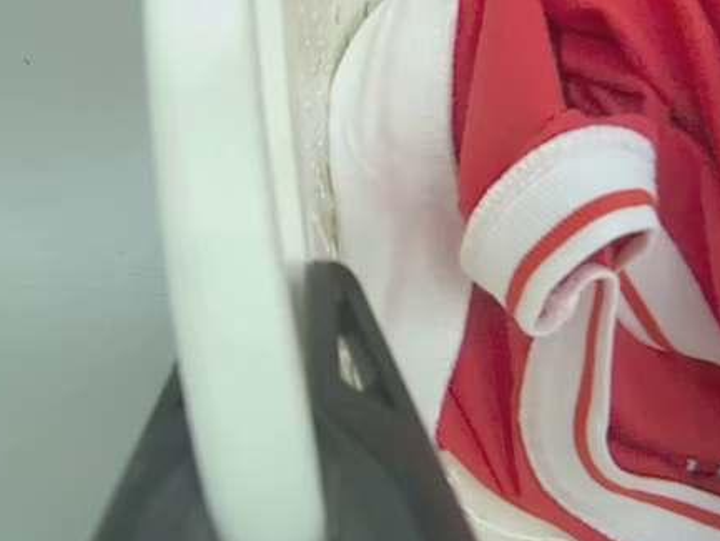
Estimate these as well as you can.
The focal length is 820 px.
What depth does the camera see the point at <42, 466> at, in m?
0.352 m
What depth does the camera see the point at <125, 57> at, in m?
0.354 m
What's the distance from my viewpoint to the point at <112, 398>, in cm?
35.8 cm
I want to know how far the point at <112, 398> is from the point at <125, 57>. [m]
0.153 m
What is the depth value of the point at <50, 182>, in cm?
34.9 cm
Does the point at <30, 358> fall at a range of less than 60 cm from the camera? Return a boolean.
True
